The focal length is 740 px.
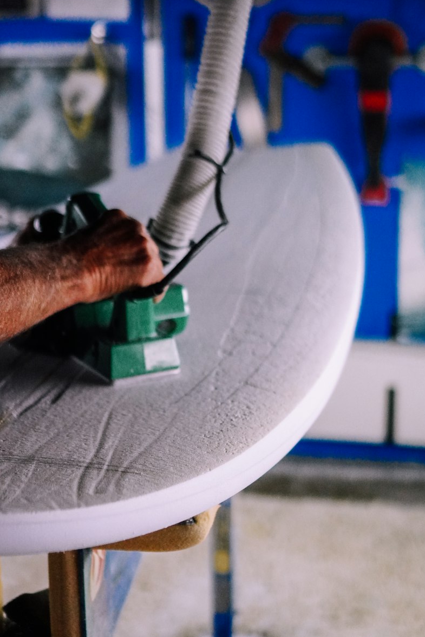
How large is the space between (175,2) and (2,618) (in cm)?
211

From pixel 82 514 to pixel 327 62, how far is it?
2.12 metres

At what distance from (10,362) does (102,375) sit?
17cm

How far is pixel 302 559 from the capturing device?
7.78ft

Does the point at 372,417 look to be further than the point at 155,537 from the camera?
Yes

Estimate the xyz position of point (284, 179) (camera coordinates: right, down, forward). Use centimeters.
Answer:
(17, -33, 176)

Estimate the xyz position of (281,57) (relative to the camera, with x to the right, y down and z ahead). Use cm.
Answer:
(24, -89, 251)

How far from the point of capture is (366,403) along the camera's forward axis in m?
2.70

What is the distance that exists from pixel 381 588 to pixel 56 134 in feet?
6.26

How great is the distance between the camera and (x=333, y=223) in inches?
60.0

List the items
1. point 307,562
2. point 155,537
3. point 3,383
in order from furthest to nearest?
point 307,562, point 3,383, point 155,537

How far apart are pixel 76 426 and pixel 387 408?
197 centimetres

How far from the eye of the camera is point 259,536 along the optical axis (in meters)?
2.50

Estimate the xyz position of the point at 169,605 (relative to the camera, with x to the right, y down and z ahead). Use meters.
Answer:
(-0.13, 0.84, 2.18)

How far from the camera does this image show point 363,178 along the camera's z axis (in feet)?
8.59

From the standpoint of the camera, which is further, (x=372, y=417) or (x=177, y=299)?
(x=372, y=417)

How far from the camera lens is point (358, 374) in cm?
268

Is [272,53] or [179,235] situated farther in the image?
[272,53]

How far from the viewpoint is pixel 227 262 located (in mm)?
1444

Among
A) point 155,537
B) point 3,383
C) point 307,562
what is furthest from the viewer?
point 307,562

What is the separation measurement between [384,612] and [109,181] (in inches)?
56.9

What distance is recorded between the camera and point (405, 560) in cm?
236

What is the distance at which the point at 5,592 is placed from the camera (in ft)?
7.20
